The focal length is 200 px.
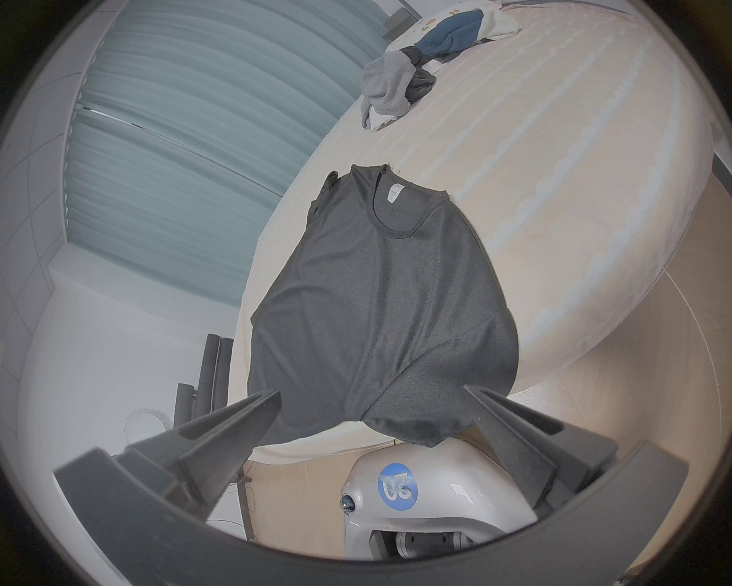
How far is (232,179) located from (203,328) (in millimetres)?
1705

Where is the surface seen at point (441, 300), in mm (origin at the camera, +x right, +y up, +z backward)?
(67, -6, -168)

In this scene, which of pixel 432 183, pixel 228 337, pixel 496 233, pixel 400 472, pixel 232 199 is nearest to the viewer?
pixel 496 233

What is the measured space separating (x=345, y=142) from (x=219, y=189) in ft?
4.608

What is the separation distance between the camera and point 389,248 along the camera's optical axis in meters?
0.245

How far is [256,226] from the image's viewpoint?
5.472 ft

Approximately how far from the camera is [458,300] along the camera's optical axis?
0.156m

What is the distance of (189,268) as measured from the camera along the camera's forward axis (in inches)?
69.01

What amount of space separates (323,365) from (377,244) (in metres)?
0.185

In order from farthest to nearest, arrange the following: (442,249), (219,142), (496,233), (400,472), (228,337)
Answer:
(228,337), (219,142), (400,472), (442,249), (496,233)

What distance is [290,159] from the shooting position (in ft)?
4.264

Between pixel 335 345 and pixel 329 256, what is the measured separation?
16.6cm

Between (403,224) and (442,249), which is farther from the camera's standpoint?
(403,224)

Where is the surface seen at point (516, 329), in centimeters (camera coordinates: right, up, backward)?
(11.1, -2.7, -12.3)

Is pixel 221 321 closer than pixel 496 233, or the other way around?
pixel 496 233

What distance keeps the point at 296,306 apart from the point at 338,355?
7.14 inches

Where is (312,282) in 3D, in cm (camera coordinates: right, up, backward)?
(-10.0, 2.0, -36.4)

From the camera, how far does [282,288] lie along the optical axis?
19.06 inches

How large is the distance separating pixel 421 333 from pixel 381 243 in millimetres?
137

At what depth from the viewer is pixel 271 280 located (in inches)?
24.83

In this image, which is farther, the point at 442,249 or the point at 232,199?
the point at 232,199

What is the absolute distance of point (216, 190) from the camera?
130.9 centimetres

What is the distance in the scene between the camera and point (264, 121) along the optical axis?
3.399ft
